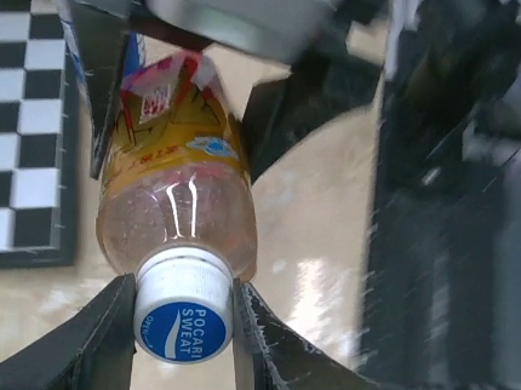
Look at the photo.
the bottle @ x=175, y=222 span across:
59 millimeters
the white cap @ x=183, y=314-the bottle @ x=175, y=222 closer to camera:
The white cap
